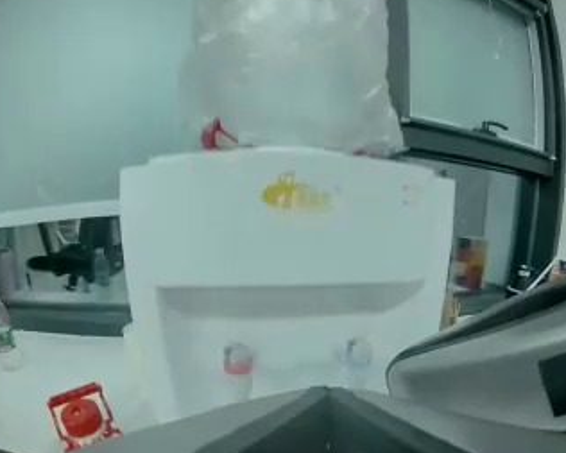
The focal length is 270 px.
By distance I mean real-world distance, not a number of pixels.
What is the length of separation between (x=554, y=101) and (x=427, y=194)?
4.491ft

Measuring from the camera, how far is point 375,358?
0.267 meters

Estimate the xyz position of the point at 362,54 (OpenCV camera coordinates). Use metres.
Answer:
(0.083, -0.195, 0.272)

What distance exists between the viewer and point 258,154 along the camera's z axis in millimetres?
212

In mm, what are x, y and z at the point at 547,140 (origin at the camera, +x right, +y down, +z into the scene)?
(1174, -438, 873)

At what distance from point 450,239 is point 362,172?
111 millimetres

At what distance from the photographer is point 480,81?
0.850 meters

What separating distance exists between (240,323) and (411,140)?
802 millimetres

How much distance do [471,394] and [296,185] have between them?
0.590ft

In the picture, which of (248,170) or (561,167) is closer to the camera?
(248,170)

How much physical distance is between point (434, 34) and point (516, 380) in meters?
1.180

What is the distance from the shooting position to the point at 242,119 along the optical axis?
0.274 meters

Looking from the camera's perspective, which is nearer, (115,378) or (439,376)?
(439,376)

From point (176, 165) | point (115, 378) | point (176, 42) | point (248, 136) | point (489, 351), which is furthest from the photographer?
point (176, 42)

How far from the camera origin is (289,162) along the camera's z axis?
213 mm

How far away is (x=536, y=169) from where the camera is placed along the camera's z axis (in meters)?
0.875

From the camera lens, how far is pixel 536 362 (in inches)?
1.93

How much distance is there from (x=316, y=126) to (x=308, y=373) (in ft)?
0.889

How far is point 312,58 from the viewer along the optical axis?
0.253m

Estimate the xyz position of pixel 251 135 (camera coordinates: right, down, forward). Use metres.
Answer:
(-0.034, -0.095, 0.280)

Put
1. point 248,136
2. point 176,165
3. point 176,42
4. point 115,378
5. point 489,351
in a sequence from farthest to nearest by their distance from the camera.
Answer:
1. point 176,42
2. point 115,378
3. point 248,136
4. point 176,165
5. point 489,351

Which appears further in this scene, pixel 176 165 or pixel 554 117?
pixel 554 117

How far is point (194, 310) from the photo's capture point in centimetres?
24.0
